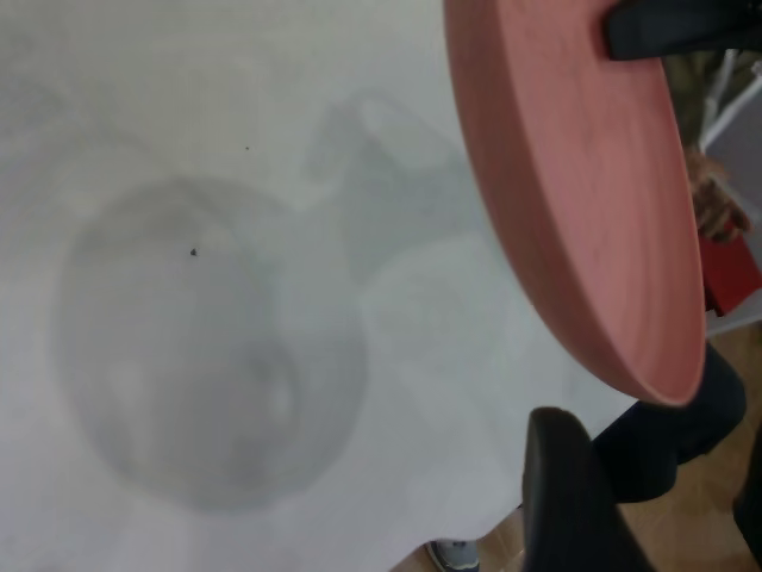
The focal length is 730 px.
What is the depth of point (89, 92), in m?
0.460
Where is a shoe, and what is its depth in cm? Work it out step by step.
Location: (461, 553)
Endpoints: (430, 556), (478, 556)
Span in the image = 478 - 430 = 48 px
Physical span ≈ 10.5 cm
Depth = focal length * physical span / span in the image = 730 * 10.5 / 48 = 159.7 cm
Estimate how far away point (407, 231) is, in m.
0.593
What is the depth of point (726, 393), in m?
1.167
